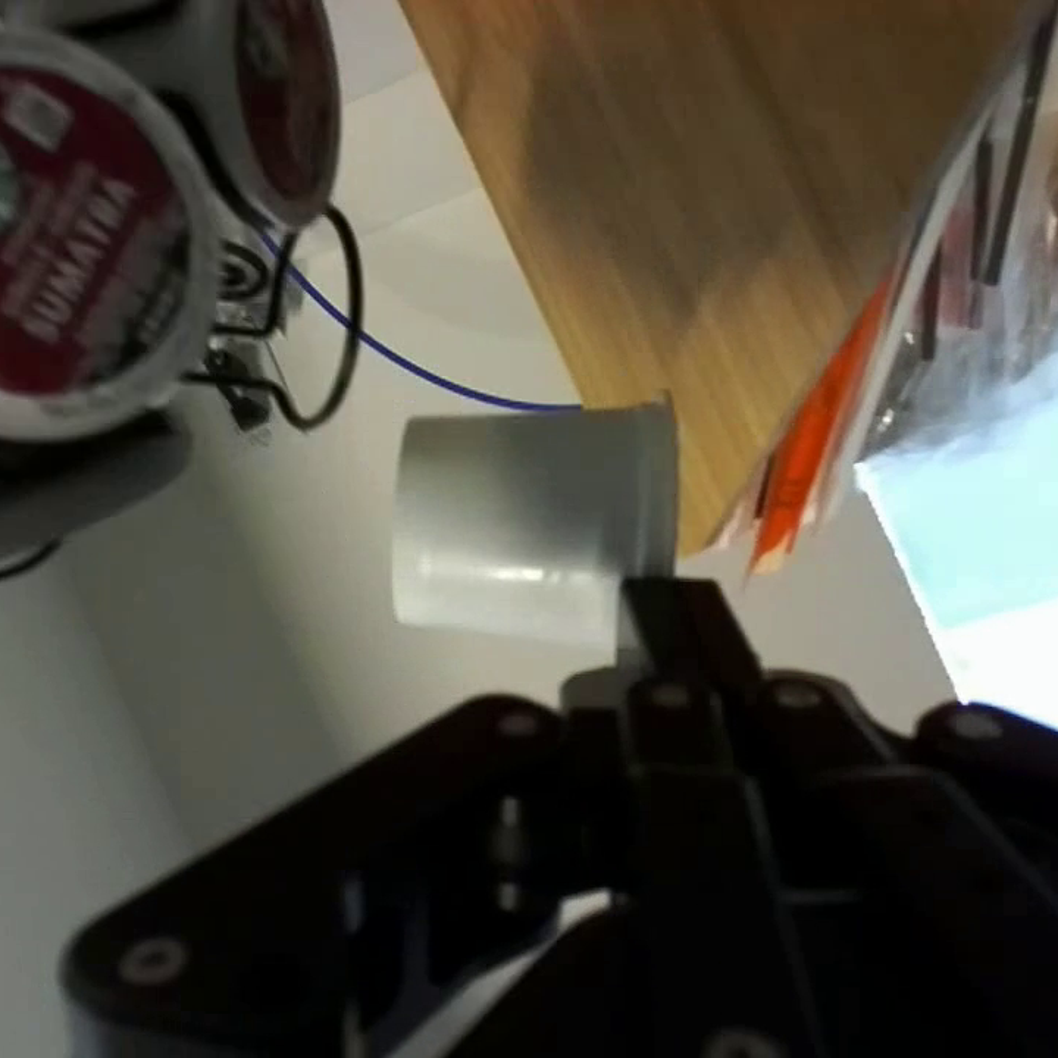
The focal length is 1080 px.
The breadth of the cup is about 4.8 centimetres.
